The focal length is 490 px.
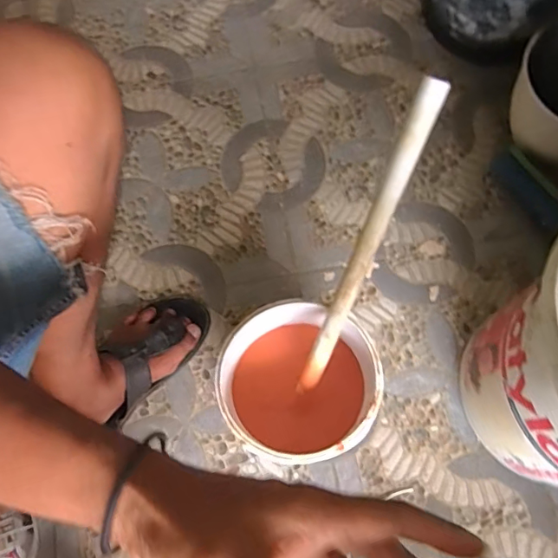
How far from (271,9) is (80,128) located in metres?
0.710

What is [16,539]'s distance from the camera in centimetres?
61.0

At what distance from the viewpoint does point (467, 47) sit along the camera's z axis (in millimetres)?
874

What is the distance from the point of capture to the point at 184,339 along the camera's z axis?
2.312ft

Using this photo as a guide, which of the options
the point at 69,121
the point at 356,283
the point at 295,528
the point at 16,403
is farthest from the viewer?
the point at 356,283

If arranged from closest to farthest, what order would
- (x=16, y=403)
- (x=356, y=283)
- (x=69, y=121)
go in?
(x=16, y=403)
(x=69, y=121)
(x=356, y=283)

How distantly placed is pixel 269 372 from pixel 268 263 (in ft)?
0.667

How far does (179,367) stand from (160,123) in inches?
16.93

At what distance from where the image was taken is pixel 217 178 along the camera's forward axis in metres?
0.833

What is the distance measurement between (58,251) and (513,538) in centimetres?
66.1

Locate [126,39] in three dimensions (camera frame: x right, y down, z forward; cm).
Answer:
(-28.0, -43.7, 93.0)

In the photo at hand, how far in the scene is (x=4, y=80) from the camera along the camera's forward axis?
33.5cm

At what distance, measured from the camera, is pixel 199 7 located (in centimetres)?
95.3

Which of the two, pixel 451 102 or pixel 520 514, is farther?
pixel 451 102

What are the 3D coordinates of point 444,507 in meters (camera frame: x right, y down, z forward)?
(0.228, 0.315, 0.655)

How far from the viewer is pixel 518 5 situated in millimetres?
764

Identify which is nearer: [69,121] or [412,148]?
[69,121]

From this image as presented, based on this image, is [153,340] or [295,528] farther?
[153,340]

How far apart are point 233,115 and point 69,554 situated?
0.722m

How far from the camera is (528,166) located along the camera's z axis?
0.763m

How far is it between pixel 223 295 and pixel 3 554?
0.438 m

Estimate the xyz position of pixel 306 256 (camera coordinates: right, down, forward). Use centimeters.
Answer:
(4.4, -3.6, 78.5)

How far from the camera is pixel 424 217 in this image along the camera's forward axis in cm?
79.9
